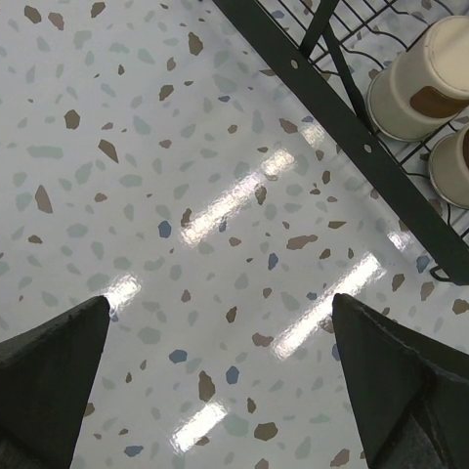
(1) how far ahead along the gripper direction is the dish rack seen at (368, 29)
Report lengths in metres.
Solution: 0.341 metres
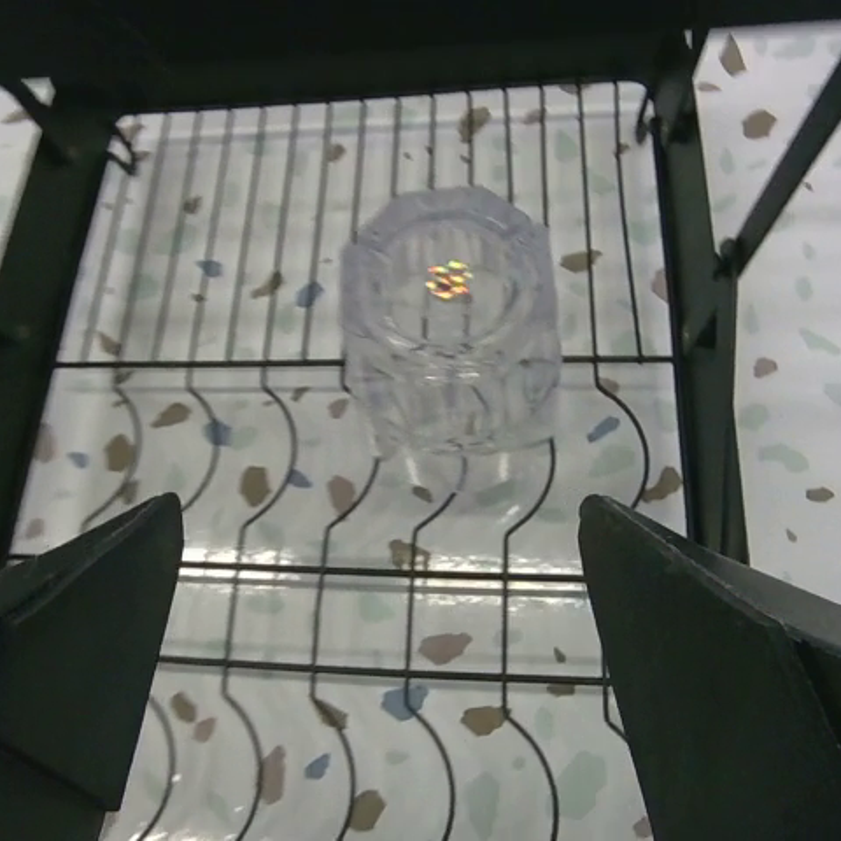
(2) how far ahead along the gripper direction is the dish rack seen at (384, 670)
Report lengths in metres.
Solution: 0.021 metres
